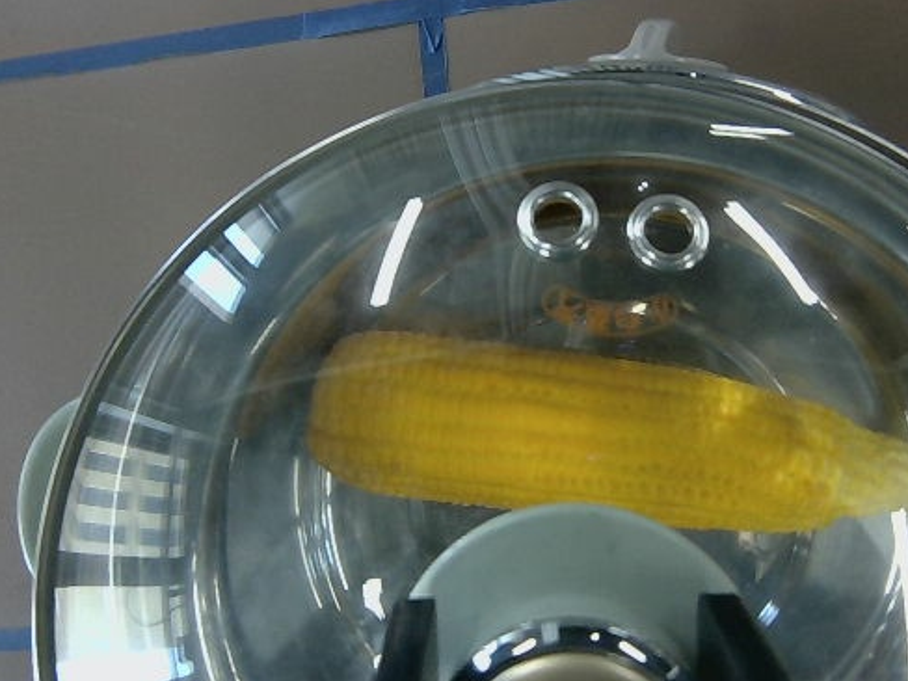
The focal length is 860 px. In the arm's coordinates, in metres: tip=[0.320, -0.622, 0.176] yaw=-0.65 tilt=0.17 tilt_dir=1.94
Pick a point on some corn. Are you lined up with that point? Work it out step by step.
Corn: at (419, 417)
Spot straight below the gripper: (566, 643)
Gap right in the image ≈ -0.045 m
Gap up in the image ≈ 0.034 m
Image right, in the arm's axes = (cos(yaw), sin(yaw)) = (cos(-0.65), sin(-0.65)) = (0.796, -0.605)
Image up, in the arm's axes = (-sin(yaw), cos(yaw)) = (0.605, 0.796)
Move = gap right × image right + gap up × image up = -0.045 × (0.796, -0.605) + 0.034 × (0.605, 0.796) = (-0.015, 0.054) m
Goal = tip + move = (0.320, -0.622) + (-0.015, 0.054) = (0.305, -0.568) m
Distance to move = √((-0.015)² + 0.054²) = 0.056 m
Lined up (within 0.02 m)? 0.056 ≥ 0.02, so no
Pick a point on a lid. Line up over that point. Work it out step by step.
Lid: at (734, 214)
Spot straight below the gripper: (566, 643)
Gap right in the image ≈ 0.041 m
Gap up in the image ≈ 0.086 m
Image right, in the arm's axes = (cos(yaw), sin(yaw)) = (cos(-0.65), sin(-0.65)) = (0.796, -0.605)
Image up, in the arm's axes = (-sin(yaw), cos(yaw)) = (0.605, 0.796)
Move = gap right × image right + gap up × image up = 0.041 × (0.796, -0.605) + 0.086 × (0.605, 0.796) = (0.085, 0.044) m
Goal = tip + move = (0.320, -0.622) + (0.085, 0.044) = (0.405, -0.578) m
Distance to move = √(0.085² + 0.044²) = 0.096 m
Lined up to begin with (within 0.02 m)? 0.096 ≥ 0.02, so no
